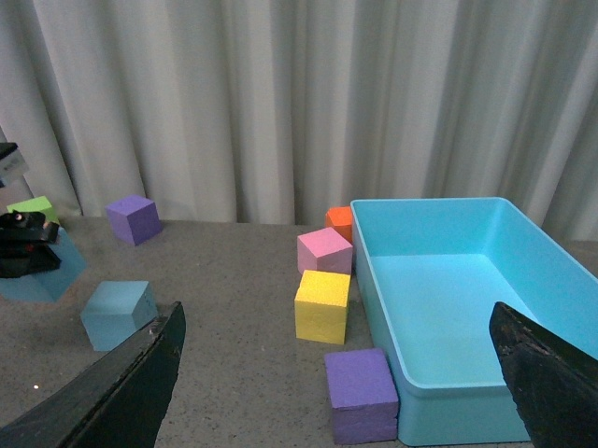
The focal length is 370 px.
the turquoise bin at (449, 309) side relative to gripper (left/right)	right
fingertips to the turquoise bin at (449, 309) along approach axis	0.30 meters
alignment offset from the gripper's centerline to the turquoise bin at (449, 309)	0.19 meters right, 0.27 meters down
